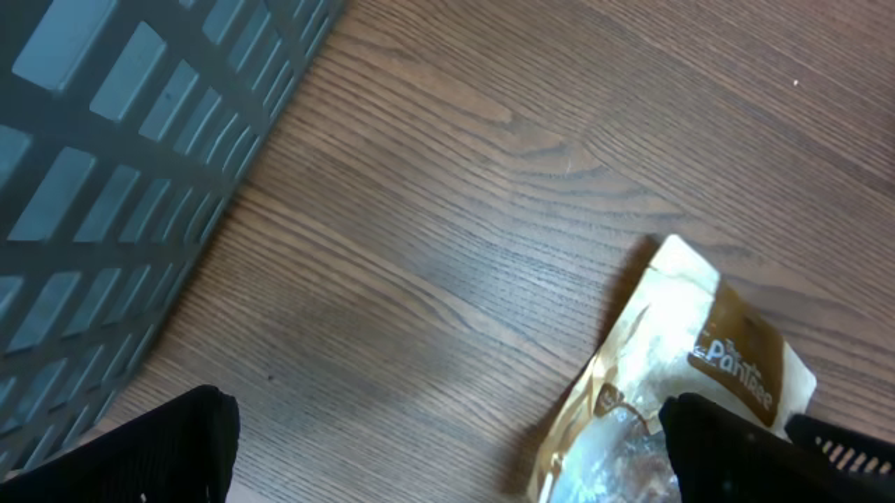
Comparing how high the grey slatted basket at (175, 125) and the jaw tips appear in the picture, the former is higher.
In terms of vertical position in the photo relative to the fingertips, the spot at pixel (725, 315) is further up.
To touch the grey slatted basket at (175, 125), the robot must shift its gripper 9.7 centimetres left, 4.3 centimetres up and 9.3 centimetres forward.
